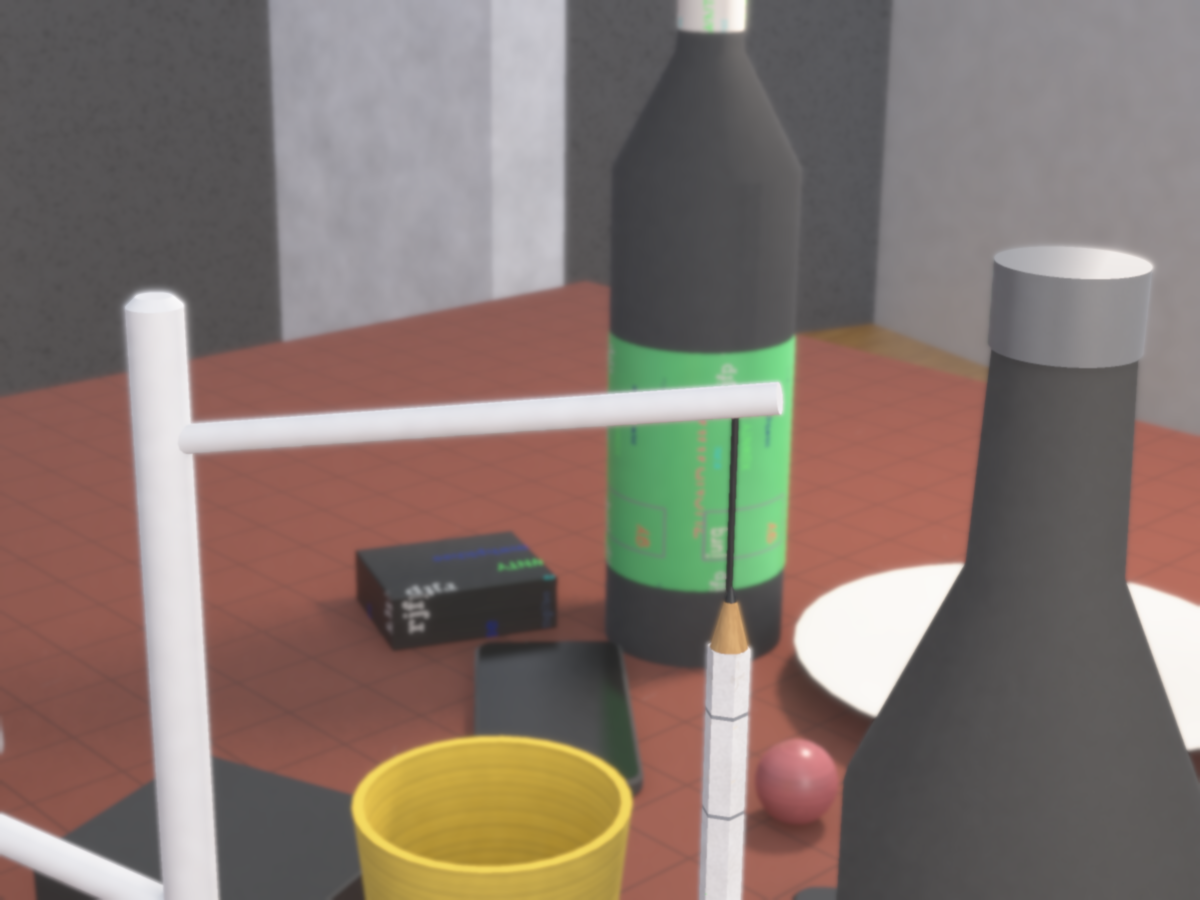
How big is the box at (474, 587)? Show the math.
Actual span ≈ 10.3 cm
Edges: (358, 602), (557, 577)
Span in pixels = √((557 - 358)² + (602 - 577)²) = 201 px
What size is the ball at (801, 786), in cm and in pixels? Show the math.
Actual span ≈ 3.3 cm
Edges: (766, 752), (826, 811)
Span in pixels = √((826 - 766)² + (811 - 752)²) = 84 px
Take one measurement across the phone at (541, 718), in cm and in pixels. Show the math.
Actual span ≈ 7.0 cm
Edges: (474, 718), (633, 718)
Span in pixels = 633 - 474 = 159 px
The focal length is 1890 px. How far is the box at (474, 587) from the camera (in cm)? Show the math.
Distance = focal length × actual span / span in pixels = 1890 × 10.3 / 201 = 96.9 cm
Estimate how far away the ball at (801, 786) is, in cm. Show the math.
Distance = focal length × actual span / span in pixels = 1890 × 3.3 / 84 = 74.2 cm
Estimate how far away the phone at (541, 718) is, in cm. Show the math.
Distance = focal length × actual span / span in pixels = 1890 × 7.0 / 159 = 83.2 cm
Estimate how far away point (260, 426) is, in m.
0.37
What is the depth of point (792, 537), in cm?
107.4
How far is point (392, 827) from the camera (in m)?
0.56
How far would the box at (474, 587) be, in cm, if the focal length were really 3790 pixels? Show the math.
Distance = focal length × actual span / span in pixels = 3790 × 10.3 / 201 = 194.2 cm
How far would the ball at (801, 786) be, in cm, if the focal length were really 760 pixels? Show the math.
Distance = focal length × actual span / span in pixels = 760 × 3.3 / 84 = 29.9 cm
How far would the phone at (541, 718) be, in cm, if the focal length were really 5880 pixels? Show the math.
Distance = focal length × actual span / span in pixels = 5880 × 7.0 / 159 = 258.9 cm
